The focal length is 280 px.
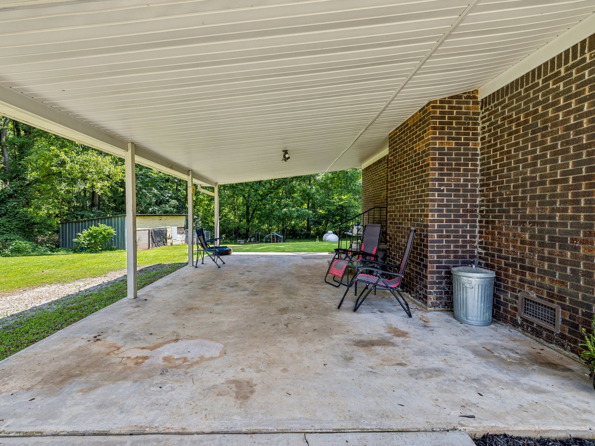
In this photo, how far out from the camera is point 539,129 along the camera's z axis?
2.96 metres

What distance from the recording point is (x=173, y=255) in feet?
34.5

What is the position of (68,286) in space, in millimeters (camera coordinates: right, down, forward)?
(-4731, 1311, 5690)

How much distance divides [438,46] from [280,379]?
10.4ft

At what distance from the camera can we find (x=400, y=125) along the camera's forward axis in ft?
16.4

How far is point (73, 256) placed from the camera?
34.0 feet

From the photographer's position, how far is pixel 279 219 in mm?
19606

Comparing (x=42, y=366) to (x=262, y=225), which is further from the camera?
(x=262, y=225)

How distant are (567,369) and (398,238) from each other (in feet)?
9.45

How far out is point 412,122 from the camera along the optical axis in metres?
4.51

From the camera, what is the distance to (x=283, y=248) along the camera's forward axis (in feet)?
40.6

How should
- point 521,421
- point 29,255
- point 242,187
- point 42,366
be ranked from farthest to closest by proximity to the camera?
point 242,187, point 29,255, point 42,366, point 521,421

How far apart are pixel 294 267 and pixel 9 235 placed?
46.8 ft

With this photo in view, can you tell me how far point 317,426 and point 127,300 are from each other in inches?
157

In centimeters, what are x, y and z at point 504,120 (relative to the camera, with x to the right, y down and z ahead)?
(252, -125, 345)

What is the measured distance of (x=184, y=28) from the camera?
1.98 metres

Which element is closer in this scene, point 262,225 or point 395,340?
point 395,340

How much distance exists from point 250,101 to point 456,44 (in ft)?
7.13

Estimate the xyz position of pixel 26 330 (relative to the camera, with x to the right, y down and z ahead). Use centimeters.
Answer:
(-339, 134, 343)

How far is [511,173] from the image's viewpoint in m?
3.32

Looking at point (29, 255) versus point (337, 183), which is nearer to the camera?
point (29, 255)

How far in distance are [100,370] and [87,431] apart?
80 centimetres

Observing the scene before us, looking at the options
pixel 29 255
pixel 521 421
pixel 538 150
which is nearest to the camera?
pixel 521 421
